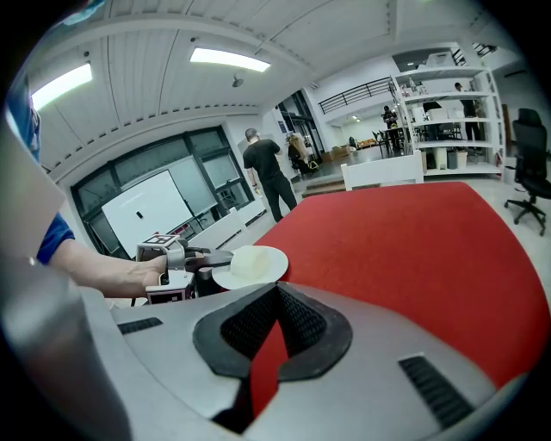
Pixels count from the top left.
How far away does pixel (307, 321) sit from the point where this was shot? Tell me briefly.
Relative to the camera, pixel (307, 321) sits at a depth of 6.8cm.
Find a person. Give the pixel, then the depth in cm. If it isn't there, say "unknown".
(268, 171), 175.0cm
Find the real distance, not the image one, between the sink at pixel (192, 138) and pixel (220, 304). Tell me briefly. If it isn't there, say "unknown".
unknown
